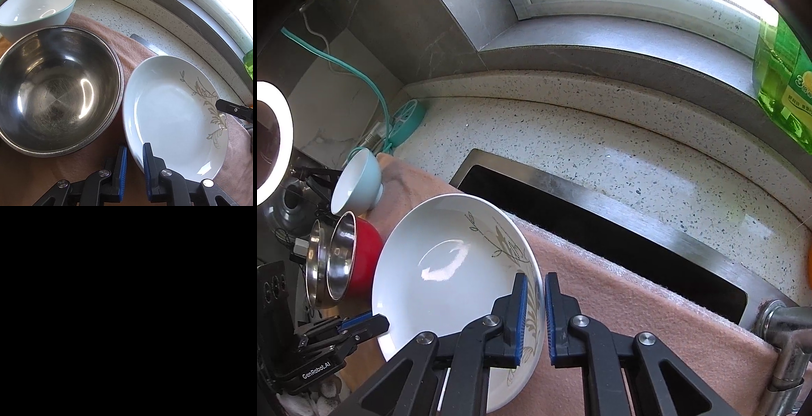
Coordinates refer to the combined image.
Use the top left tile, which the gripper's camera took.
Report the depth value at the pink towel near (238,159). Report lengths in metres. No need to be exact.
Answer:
0.20
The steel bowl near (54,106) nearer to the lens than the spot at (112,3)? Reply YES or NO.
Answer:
YES
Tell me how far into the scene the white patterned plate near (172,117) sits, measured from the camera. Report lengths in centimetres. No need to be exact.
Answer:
17
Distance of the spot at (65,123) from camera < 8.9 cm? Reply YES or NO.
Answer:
NO
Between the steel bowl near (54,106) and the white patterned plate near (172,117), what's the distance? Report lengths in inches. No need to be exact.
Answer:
6
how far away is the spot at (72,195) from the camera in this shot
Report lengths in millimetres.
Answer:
61
